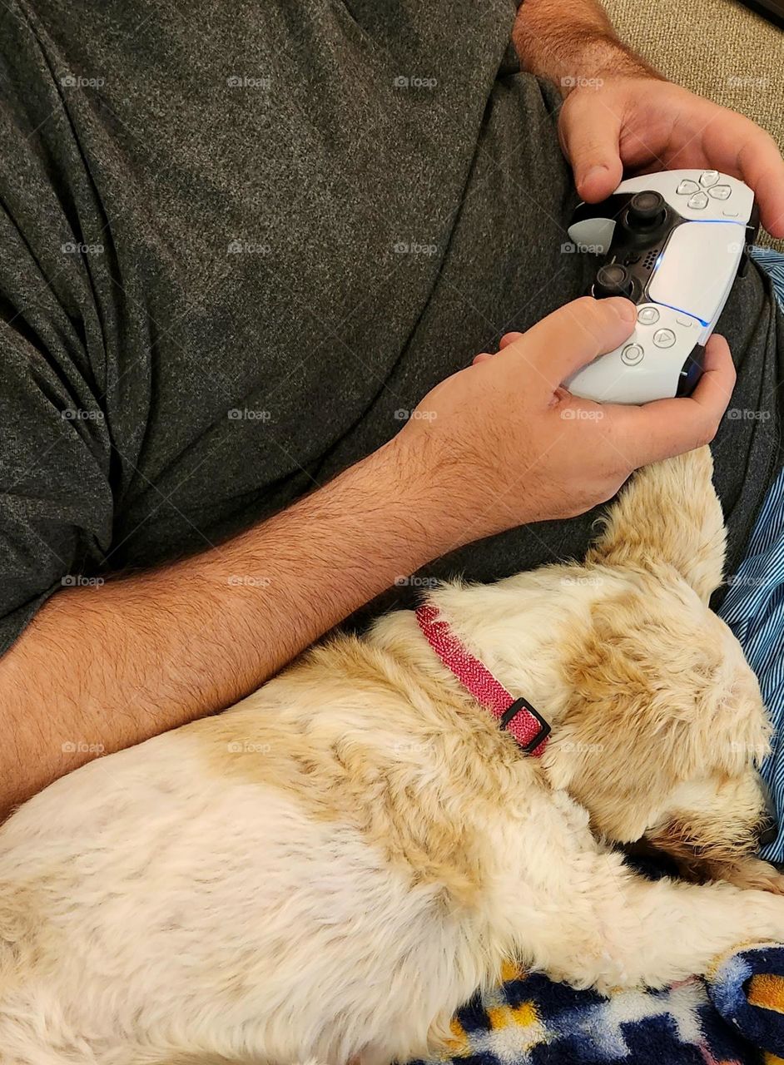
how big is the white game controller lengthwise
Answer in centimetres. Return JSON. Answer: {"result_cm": 14.9}
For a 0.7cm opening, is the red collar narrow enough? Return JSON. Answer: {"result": false}
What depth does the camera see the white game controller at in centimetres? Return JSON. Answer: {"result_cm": 71.5}
